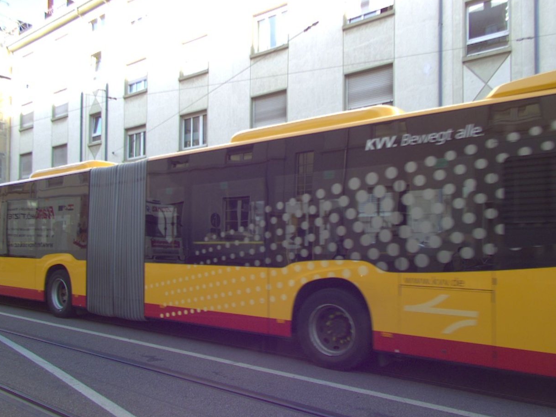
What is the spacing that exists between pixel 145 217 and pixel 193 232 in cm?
101

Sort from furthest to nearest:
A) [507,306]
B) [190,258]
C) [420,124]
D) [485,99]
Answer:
[190,258] > [420,124] > [485,99] > [507,306]

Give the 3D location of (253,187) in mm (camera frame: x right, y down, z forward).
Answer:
(-465, -362, 8391)

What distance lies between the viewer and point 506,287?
4326 mm

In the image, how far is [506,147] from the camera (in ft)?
14.5

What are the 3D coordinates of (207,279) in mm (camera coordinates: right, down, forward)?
(-1009, 974, 6399)

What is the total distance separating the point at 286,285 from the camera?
563cm

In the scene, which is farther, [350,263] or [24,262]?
[24,262]

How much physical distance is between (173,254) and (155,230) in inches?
21.5

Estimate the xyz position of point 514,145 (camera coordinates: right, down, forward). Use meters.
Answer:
(2.17, -0.56, 4.39)

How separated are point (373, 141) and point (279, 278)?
1.96 m

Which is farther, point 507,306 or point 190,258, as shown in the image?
point 190,258

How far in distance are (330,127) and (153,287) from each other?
375 cm

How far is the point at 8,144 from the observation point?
99.5 ft

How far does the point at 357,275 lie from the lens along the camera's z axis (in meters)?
5.14

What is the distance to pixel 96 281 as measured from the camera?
808 cm

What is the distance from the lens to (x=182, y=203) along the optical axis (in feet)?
22.4

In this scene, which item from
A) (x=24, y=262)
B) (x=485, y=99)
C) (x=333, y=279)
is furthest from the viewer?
(x=24, y=262)

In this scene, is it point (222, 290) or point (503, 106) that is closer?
point (503, 106)

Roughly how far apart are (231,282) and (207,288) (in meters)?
0.45

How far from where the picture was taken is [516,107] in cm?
432

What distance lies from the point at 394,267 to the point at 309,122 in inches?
83.6

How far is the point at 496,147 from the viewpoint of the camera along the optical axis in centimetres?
446
